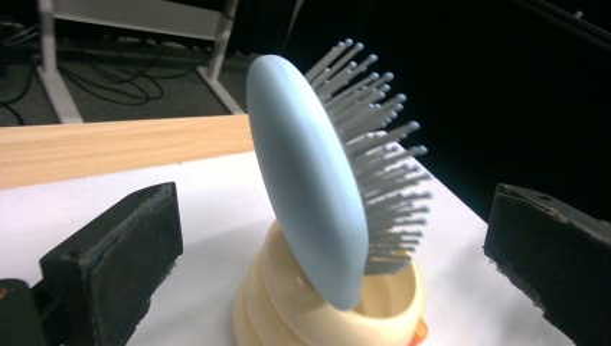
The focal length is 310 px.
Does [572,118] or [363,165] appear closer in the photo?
[363,165]

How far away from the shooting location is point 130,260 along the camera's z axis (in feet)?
0.213

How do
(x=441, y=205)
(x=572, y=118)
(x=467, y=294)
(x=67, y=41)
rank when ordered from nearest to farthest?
(x=467, y=294) < (x=441, y=205) < (x=572, y=118) < (x=67, y=41)

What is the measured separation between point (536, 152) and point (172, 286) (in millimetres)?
1189

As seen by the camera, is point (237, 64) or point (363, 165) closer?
point (363, 165)

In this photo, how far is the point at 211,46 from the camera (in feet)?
6.594

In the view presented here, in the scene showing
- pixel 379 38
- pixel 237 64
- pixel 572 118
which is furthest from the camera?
pixel 237 64

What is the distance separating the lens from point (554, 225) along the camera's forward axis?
0.230ft

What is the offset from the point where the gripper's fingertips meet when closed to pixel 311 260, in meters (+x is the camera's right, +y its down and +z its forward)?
(-0.007, 0.025, 0.003)

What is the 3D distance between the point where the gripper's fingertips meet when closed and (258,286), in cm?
9.8

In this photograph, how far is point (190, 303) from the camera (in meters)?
0.220

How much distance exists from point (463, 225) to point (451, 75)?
887mm

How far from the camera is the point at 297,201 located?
10.2cm

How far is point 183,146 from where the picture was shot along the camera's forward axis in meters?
0.365

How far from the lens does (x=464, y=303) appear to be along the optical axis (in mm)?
335

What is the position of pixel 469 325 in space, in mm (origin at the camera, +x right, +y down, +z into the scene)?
(166, 154, 315)

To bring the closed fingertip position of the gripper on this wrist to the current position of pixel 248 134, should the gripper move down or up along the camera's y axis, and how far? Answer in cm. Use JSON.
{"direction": "up", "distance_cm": 6.0}

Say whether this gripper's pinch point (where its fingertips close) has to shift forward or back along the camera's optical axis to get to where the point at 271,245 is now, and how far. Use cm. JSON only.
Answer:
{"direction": "forward", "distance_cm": 5.9}

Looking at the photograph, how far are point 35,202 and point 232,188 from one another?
15.4 cm

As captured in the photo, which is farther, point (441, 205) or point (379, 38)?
point (379, 38)

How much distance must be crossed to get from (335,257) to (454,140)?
1.225 m

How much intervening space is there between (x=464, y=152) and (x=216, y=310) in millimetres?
1164

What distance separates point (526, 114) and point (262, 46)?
1.730m

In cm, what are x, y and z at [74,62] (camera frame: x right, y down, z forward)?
(-105.6, -50.5, 141.6)

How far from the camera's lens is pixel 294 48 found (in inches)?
62.61

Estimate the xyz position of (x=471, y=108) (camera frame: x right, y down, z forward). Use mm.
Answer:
(603, -233, 1128)

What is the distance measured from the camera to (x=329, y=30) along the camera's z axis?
143.7cm
